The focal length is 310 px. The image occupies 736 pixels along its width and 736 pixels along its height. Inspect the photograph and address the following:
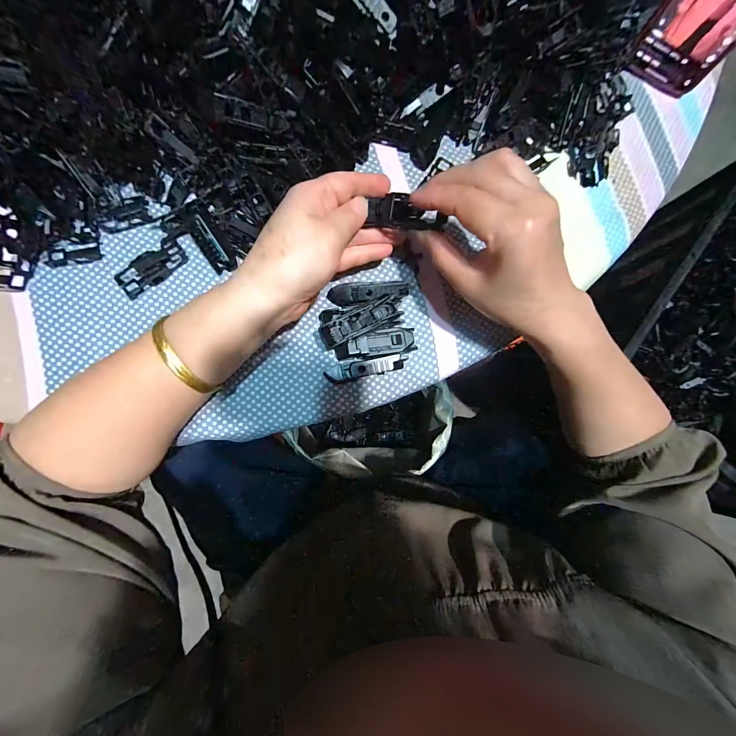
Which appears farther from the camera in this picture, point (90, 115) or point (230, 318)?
point (90, 115)

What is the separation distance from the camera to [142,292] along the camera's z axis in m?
0.254

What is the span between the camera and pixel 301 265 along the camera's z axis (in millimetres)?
178

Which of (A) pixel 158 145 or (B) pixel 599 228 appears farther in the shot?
(B) pixel 599 228

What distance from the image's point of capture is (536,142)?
11.50 inches

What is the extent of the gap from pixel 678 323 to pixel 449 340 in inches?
26.01

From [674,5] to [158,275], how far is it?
20.05 inches

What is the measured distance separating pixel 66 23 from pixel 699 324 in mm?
965

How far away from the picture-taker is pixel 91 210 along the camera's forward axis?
0.819 feet

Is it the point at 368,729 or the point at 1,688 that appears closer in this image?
the point at 1,688

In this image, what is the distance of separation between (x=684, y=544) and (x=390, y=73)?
0.403 m

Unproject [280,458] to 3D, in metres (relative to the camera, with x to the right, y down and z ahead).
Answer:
(-0.130, 0.135, 0.470)

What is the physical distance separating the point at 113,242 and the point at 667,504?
0.477 m

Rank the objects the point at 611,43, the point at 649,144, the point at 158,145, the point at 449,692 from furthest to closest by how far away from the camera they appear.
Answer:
1. the point at 649,144
2. the point at 611,43
3. the point at 158,145
4. the point at 449,692

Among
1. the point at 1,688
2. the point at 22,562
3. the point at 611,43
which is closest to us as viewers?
the point at 1,688

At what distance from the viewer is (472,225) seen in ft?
0.589

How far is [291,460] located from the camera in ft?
1.547

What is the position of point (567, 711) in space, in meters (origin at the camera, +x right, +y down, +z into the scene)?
(0.108, 0.187, 0.171)

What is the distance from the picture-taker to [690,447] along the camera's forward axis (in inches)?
9.37

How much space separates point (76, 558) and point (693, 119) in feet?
2.077

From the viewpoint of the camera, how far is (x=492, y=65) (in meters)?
0.263

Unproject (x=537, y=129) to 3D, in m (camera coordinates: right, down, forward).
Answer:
(0.155, -0.218, 0.287)

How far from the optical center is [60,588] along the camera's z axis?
16.9cm
